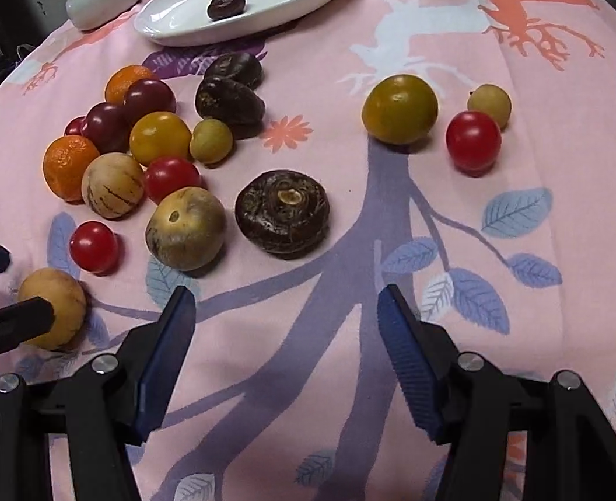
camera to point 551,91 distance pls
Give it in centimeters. Looks like 18.2 centimeters.
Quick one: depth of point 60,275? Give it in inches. Close to 6.2 inches.
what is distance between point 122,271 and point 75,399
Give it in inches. Approximately 5.2 inches.
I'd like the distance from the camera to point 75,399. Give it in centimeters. 6.2 centimeters or so.
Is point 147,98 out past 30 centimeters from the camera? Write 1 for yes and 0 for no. 0
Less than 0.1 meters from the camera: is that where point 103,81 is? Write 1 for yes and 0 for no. 0
